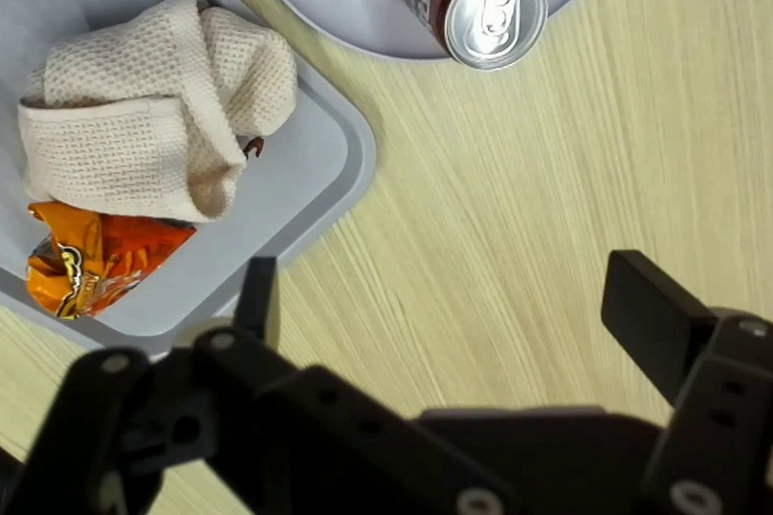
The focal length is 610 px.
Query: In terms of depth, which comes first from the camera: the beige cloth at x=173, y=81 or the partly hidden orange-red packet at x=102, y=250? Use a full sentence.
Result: Between the partly hidden orange-red packet at x=102, y=250 and the beige cloth at x=173, y=81, the nearer to the camera turns out to be the beige cloth.
